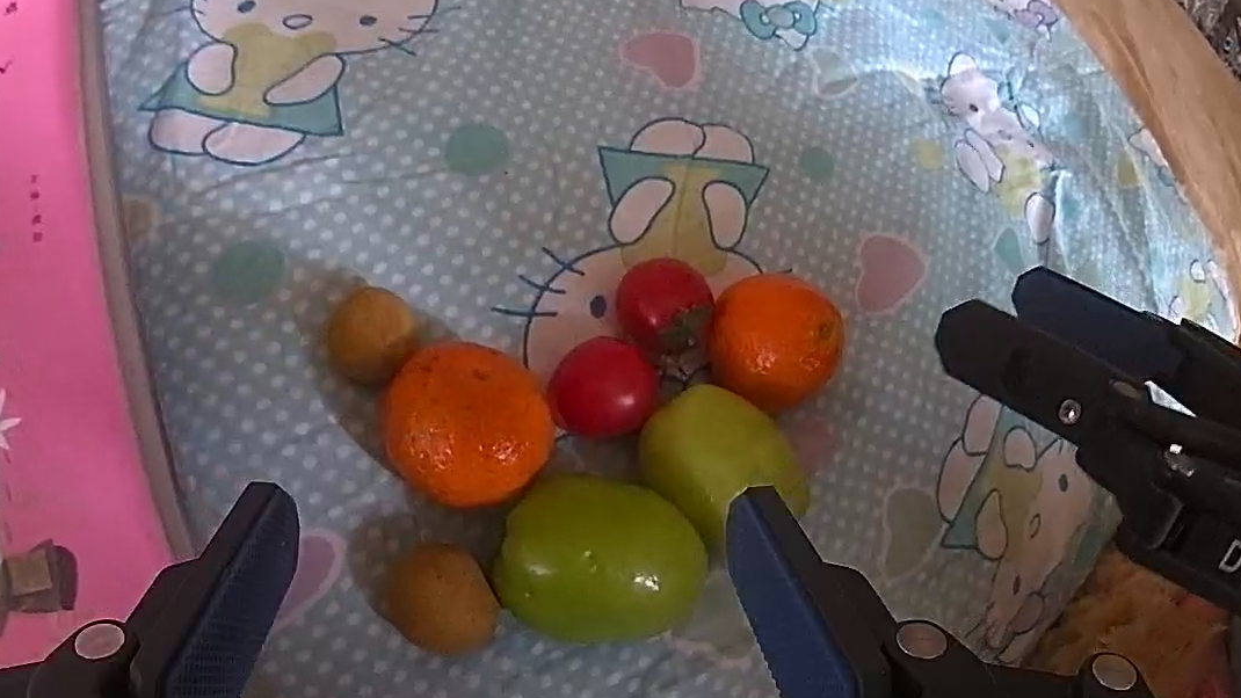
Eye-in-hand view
Turn this photo 90° to the right: does the large orange near x=465, y=415 end up below or above the small orange near x=775, y=342?
above
If I nudge the large orange near x=465, y=415 closer to the small orange near x=775, y=342, which way does it travel in the photo, left or right?
right
